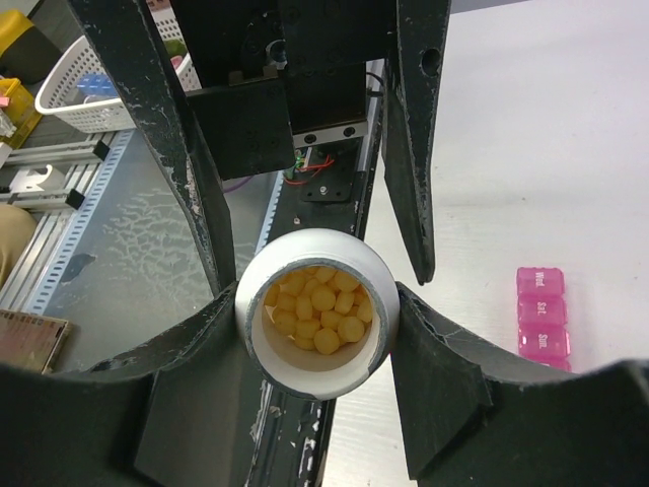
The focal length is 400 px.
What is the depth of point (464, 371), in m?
0.07
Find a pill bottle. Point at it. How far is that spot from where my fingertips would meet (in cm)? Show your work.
Where the fingertips would meet: pixel (319, 289), depth ≈ 14.9 cm
Pill bottle: pixel (307, 374), depth ≈ 12.7 cm
Forward = object depth - fingertip depth = 12.7 - 14.9 = -2.2 cm
Right of the fingertips ≈ -0.4 cm
Down from the fingertips ≈ 2.5 cm
Straight-line distance = √(forward² + right² + down²) = √((-2.2)² + (-0.4)² + 2.5²) = 3.4 cm
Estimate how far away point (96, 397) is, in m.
0.05
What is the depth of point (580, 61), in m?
0.49
